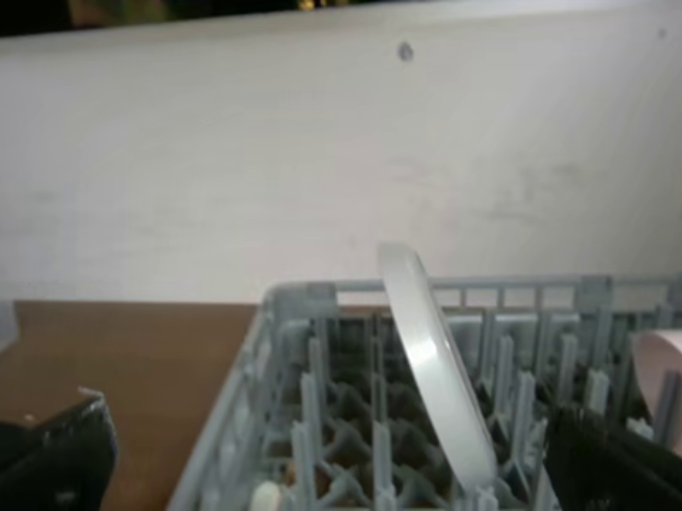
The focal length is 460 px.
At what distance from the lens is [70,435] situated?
0.08 m

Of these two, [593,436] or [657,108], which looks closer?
[593,436]

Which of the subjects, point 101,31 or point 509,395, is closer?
point 509,395

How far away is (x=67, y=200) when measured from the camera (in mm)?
672

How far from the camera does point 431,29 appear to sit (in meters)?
0.55

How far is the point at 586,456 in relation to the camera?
0.269ft

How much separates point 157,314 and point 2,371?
0.648 feet

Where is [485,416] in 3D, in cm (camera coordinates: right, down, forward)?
(13.2, 14.7, 42.3)

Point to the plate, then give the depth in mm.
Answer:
(428, 354), 250 mm

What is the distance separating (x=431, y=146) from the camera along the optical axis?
0.59 m

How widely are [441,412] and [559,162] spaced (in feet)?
1.47

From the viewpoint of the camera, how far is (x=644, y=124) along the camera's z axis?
1.823ft

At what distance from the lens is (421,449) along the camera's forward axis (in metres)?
0.39

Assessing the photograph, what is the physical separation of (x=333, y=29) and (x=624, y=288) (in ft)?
1.49

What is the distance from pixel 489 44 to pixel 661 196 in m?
0.29

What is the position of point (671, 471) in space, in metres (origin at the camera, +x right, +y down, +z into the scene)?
(0.046, 0.030, 0.065)

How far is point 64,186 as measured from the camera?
26.22 inches

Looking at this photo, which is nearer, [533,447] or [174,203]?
[533,447]
